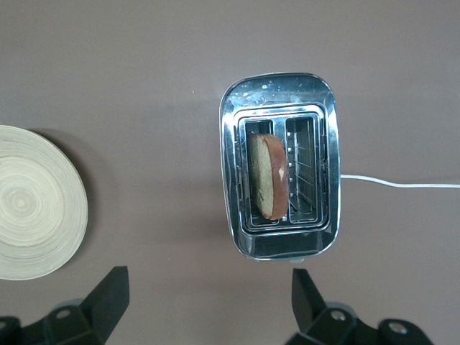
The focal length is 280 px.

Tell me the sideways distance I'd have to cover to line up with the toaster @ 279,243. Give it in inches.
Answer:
Right: 3.0 inches
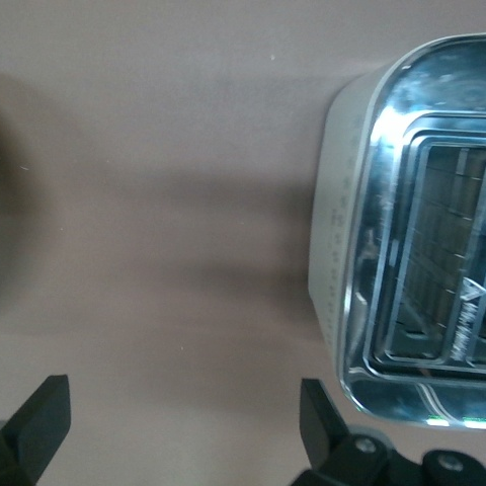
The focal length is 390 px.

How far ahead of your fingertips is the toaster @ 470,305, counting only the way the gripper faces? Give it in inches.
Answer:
3.0 inches
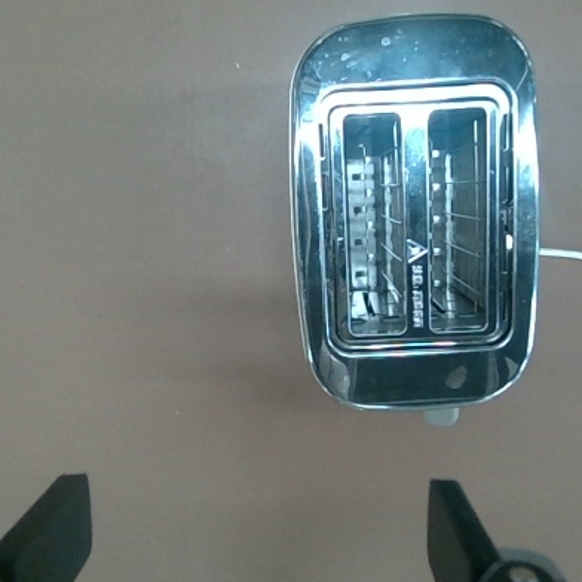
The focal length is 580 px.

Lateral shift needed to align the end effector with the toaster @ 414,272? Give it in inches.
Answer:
Right: 3.3 inches
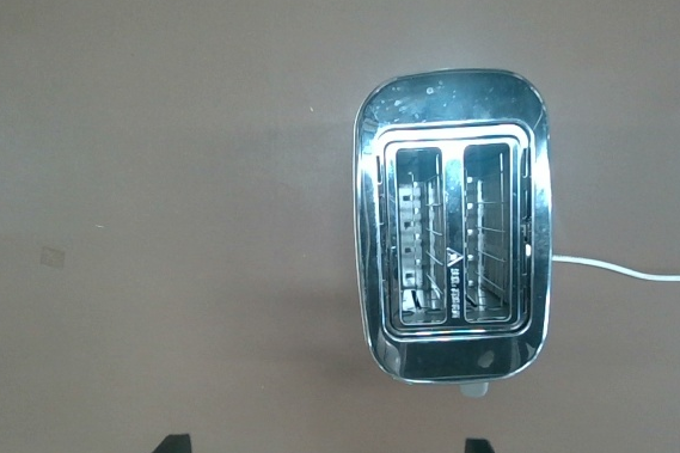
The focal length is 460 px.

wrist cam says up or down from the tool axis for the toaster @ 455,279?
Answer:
Up
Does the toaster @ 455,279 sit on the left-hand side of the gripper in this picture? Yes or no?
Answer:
No
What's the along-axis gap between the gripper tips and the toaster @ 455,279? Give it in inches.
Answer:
8.2 inches
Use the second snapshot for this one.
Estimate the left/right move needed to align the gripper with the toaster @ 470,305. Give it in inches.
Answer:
Right: 6.7 inches
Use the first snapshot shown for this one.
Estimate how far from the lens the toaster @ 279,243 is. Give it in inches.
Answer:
14.8 inches
